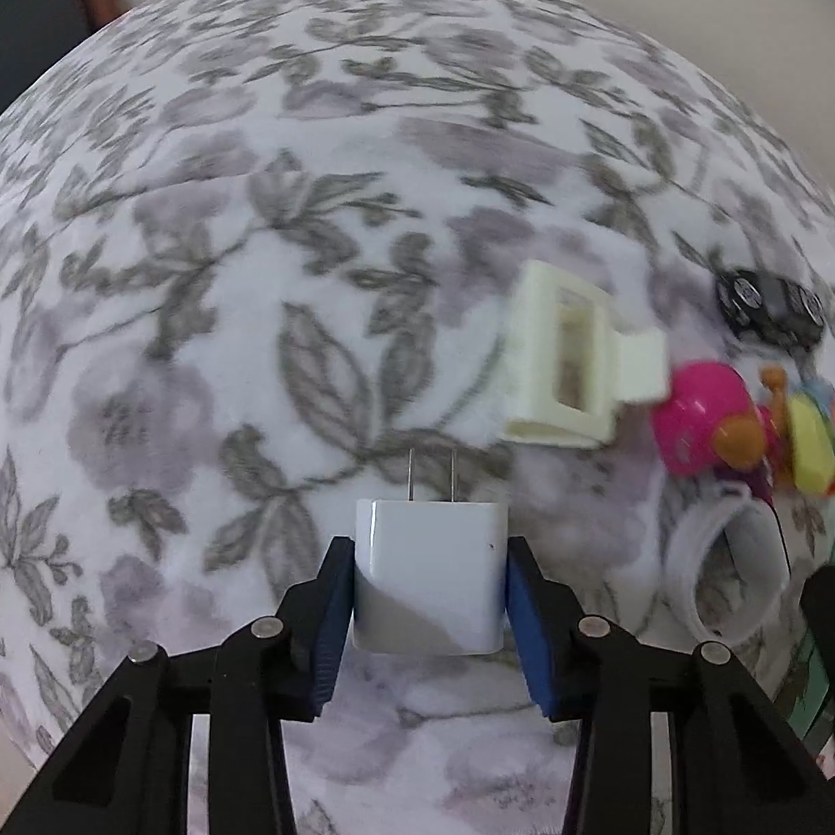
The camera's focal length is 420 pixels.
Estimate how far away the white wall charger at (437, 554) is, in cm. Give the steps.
Real span ≈ 3.9 cm
Endpoints: (355, 551), (505, 557)
Span in the image = √((505 − 355)² + (557 − 551)²) = 150 px
Distance = focal length × real span / span in the image = 420 × 3.9 / 150 = 10.9 cm
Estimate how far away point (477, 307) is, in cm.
14.3
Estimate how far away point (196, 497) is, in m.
0.13
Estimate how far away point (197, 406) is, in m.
0.13
